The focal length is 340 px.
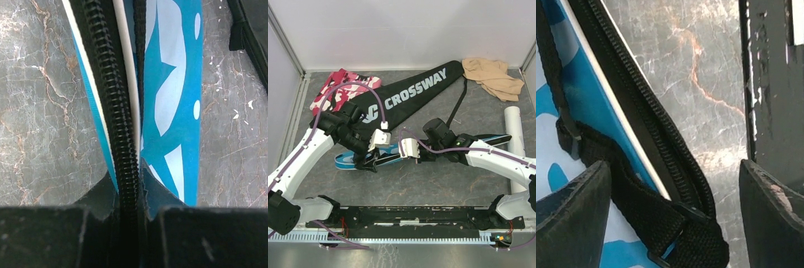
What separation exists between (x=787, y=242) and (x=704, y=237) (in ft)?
0.171

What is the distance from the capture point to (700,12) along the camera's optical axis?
1.028 ft

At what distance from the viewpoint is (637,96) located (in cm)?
13.4

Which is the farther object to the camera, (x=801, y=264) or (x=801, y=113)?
(x=801, y=113)

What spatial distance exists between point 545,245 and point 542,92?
13.0 cm

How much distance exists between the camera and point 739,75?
325 millimetres

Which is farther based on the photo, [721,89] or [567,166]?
[721,89]

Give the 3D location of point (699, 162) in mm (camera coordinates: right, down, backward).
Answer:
(28, 27, -328)

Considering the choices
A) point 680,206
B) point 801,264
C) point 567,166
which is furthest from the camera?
point 567,166

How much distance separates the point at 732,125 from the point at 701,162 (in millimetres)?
47

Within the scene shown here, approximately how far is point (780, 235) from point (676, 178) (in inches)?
2.15

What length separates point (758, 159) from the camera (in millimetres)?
336

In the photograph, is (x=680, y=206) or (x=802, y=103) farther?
(x=802, y=103)

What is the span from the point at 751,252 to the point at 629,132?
6.3 centimetres

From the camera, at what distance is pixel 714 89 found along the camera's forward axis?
1.059 feet

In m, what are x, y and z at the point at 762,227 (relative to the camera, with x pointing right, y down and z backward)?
(0.028, 0.029, -0.105)

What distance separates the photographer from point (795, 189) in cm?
34.4

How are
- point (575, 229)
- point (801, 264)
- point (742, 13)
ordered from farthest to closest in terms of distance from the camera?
point (742, 13), point (575, 229), point (801, 264)

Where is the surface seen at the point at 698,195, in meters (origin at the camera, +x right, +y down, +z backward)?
(0.011, 0.024, -0.135)

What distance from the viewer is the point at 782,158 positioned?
0.338 m

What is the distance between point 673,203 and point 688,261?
0.075ft

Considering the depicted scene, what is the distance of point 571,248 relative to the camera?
0.300 ft

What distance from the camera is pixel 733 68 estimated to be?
1.061ft
